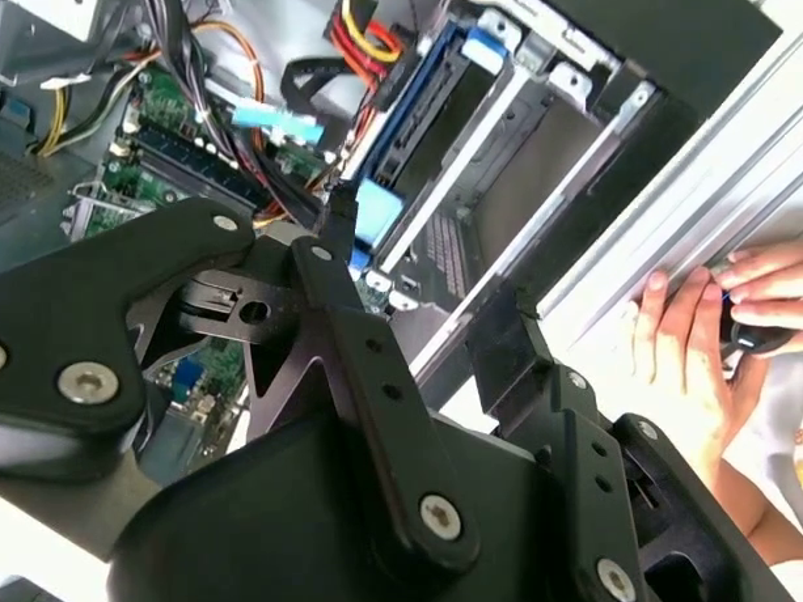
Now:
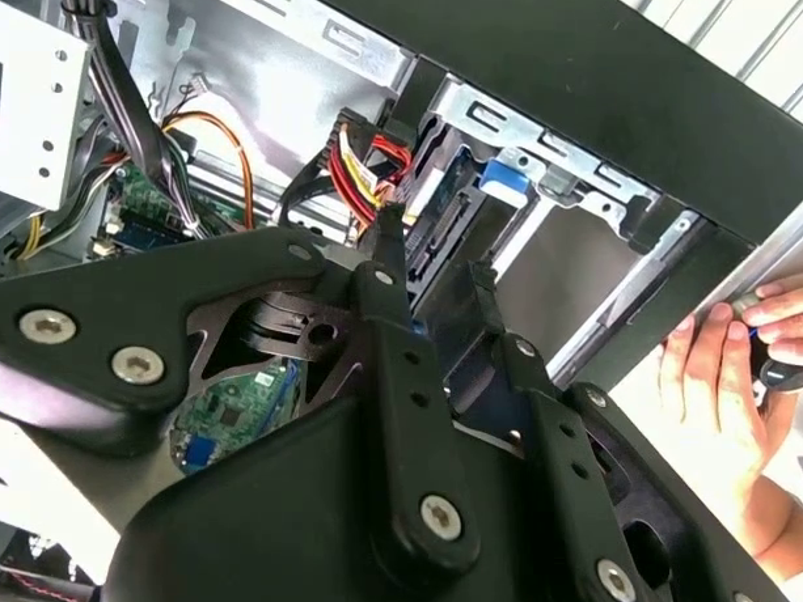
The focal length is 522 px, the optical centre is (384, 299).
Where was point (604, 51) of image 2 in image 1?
out of view
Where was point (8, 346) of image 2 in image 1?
on the gripper
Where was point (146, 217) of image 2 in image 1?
[161, 126]
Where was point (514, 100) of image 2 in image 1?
out of view
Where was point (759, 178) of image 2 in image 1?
[706, 50]
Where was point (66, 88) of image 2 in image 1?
out of view
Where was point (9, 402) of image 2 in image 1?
out of view
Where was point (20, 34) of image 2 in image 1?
out of view
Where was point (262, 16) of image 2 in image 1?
out of view
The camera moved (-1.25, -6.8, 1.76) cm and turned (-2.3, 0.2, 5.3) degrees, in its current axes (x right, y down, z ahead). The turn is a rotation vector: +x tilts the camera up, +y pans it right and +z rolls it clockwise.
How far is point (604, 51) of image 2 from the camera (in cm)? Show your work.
In image 1: out of view, so can't triangulate
Depth by eye ≈ 14.1 cm
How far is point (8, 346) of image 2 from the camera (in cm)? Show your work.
In image 1: it moves with the camera, so can't triangulate
Depth by eye ≈ 6.0 cm
